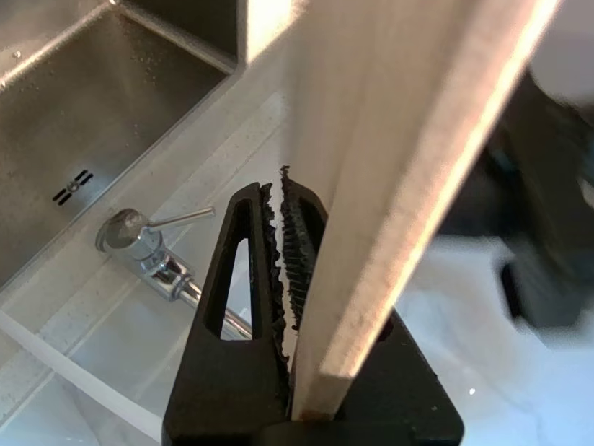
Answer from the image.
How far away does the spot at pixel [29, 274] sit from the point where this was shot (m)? 0.439 m
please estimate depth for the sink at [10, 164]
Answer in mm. 482 mm
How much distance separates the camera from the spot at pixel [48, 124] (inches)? 20.1 in
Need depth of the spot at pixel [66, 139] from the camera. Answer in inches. 20.0 in
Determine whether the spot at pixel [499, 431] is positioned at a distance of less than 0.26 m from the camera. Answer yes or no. no
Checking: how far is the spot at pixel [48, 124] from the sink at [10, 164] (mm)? 65 mm
